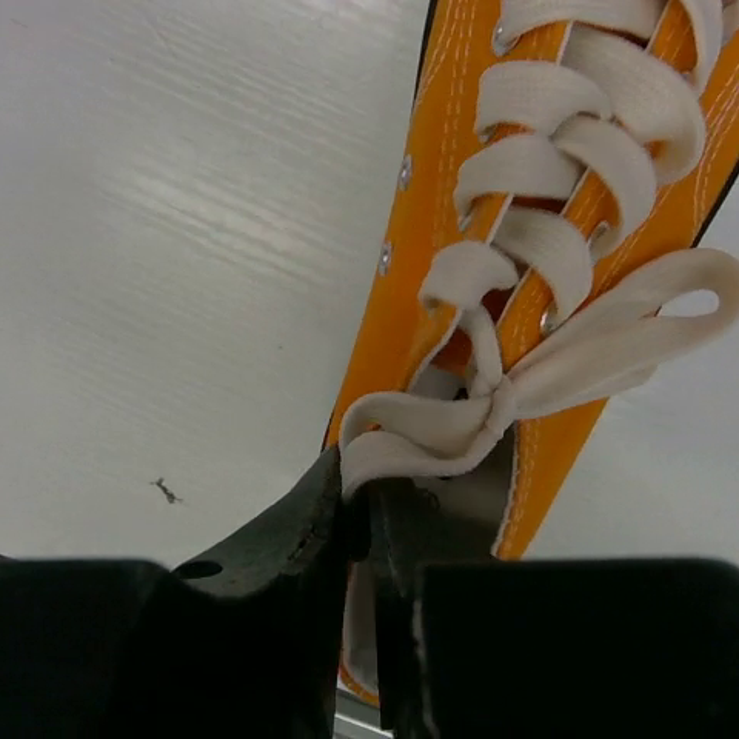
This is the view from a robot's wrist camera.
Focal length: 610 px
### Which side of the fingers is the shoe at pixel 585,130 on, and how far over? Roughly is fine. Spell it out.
four centimetres to the right

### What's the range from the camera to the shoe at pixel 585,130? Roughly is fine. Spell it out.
eleven centimetres

